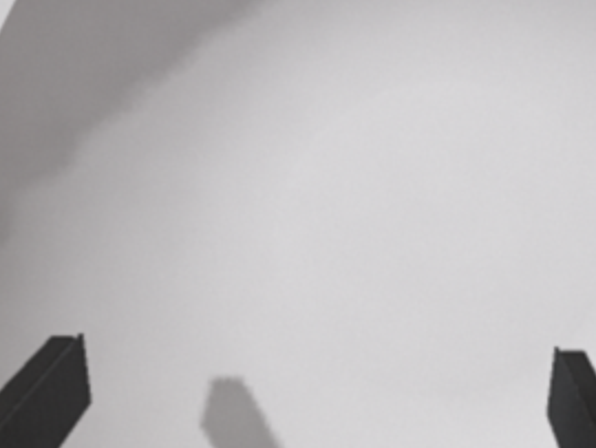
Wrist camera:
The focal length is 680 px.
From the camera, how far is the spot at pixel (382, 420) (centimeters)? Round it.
17 cm from the camera.
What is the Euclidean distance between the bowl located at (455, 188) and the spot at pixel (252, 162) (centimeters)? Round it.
roughly 5 cm
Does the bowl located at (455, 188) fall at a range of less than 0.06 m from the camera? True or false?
False
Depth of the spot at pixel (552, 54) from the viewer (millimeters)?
Maybe 136 mm.
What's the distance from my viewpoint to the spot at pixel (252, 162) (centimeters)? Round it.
Close to 15 cm.
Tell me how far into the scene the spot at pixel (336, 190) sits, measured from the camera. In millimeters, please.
153 mm.
